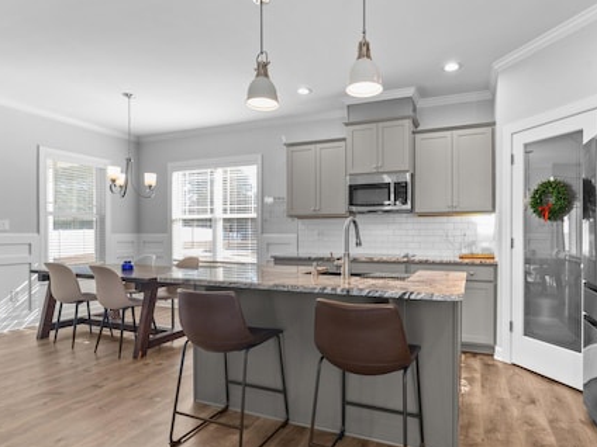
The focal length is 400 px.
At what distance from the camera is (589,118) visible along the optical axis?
2.76 m

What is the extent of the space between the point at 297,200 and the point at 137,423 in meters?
3.16

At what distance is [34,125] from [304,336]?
4923 mm

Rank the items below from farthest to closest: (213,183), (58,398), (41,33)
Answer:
(213,183)
(41,33)
(58,398)

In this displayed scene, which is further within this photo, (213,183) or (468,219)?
(213,183)

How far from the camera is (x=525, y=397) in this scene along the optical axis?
8.80 ft

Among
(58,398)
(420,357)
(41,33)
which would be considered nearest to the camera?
(420,357)

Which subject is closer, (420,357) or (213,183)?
(420,357)

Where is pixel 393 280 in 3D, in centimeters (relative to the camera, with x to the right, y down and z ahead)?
(57, 34, 228)

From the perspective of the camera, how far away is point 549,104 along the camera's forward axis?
3090mm

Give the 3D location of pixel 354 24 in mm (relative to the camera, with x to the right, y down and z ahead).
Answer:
(449, -1542, 3120)

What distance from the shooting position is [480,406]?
8.38 ft

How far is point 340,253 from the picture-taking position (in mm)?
5162

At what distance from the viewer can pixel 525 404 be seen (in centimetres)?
257

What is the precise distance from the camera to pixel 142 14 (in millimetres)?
3145

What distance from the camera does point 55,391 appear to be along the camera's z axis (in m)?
3.12

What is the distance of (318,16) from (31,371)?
3.72 m

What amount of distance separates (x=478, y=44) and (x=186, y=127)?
14.2ft

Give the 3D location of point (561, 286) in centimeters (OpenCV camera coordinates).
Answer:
(212, 51, 298)

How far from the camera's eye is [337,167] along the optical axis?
488 centimetres

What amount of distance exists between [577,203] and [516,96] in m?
1.19

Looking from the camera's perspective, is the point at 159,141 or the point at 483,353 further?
the point at 159,141

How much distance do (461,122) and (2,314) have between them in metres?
5.81
